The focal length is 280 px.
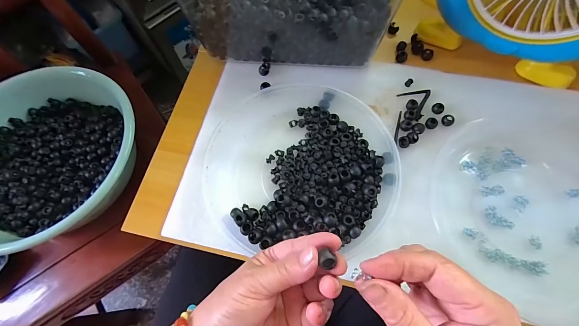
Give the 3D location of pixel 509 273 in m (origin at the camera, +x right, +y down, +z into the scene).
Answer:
(0.250, 0.125, 0.312)

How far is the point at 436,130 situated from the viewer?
0.383m

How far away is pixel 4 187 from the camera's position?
0.440 metres

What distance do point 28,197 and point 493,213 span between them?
66.2 centimetres

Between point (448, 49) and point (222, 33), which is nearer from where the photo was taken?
point (222, 33)

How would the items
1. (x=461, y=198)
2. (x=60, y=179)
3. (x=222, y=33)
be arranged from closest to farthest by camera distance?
(x=461, y=198), (x=222, y=33), (x=60, y=179)

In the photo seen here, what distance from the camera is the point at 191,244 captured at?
33.8 centimetres

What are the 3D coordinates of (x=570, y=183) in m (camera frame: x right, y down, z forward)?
(0.357, 0.026, 0.350)

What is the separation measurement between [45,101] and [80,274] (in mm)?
344

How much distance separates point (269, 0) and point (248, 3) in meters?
0.029

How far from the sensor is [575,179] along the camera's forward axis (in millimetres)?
351

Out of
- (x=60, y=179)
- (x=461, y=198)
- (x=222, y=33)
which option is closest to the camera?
(x=461, y=198)

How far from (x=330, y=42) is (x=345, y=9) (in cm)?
4.6

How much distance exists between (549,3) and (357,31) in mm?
238

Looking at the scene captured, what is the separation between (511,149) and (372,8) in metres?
0.262

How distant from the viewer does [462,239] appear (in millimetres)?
326

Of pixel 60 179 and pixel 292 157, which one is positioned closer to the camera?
pixel 292 157

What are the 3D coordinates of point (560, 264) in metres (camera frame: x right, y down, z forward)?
(0.305, 0.114, 0.310)

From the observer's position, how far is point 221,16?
0.375 m

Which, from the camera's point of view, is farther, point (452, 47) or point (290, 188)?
point (452, 47)

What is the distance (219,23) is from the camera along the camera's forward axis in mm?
380

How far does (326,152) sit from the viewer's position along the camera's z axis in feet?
1.195

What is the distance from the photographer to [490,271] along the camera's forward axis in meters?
0.313
